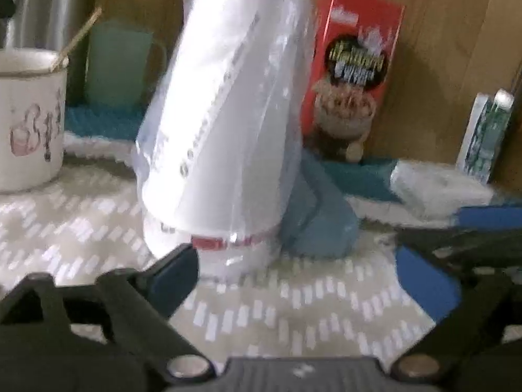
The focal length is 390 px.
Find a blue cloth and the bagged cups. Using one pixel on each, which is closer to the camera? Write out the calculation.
Blue cloth: at (320, 217), depth ≈ 24.8 cm
Bagged cups: at (230, 123), depth ≈ 17.4 cm
Comparison: 17.4 < 24.8
Closer to the camera: bagged cups
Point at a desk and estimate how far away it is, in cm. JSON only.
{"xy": [30, 217], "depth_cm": 18.9}
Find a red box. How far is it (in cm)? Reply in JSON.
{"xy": [356, 71], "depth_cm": 39.6}
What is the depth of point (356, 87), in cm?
40.1
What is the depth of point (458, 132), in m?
0.537
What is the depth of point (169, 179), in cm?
18.3
